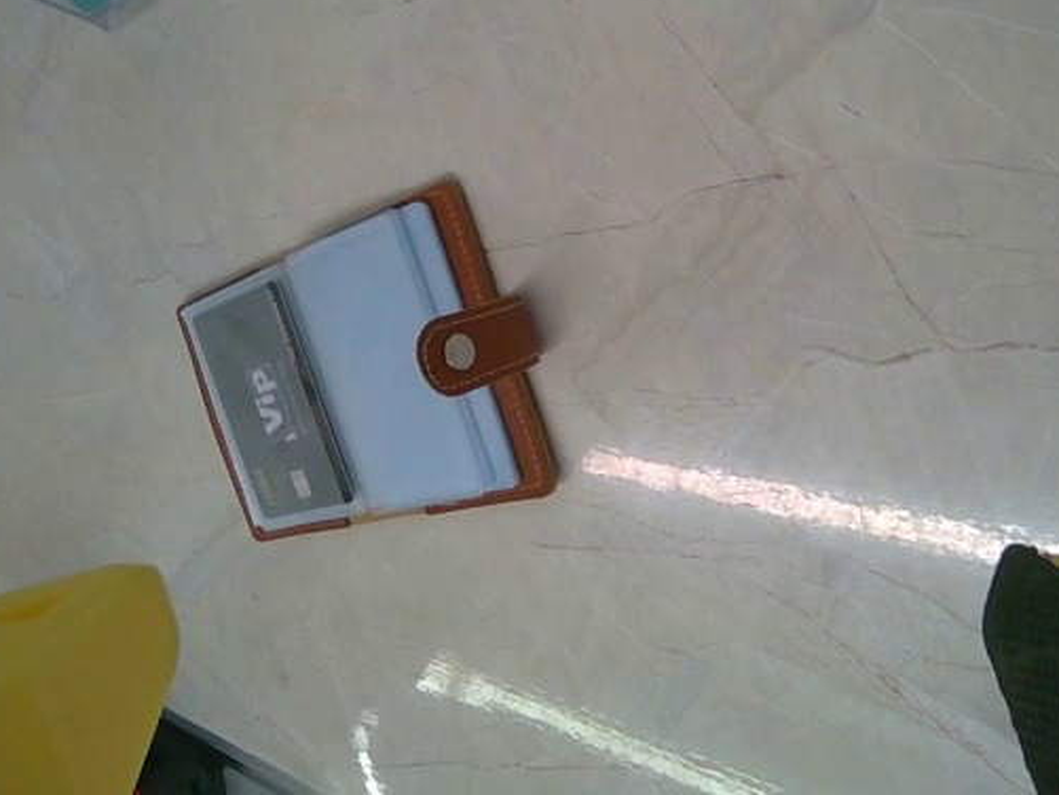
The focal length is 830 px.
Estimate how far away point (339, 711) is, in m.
0.35
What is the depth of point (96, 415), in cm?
40.2
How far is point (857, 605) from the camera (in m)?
0.22
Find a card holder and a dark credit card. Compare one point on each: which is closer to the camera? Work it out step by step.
Card holder: pixel (442, 455), depth ≈ 27.3 cm
Dark credit card: pixel (265, 383), depth ≈ 31.3 cm
Compare the depths: 27.3 < 31.3
Answer: card holder
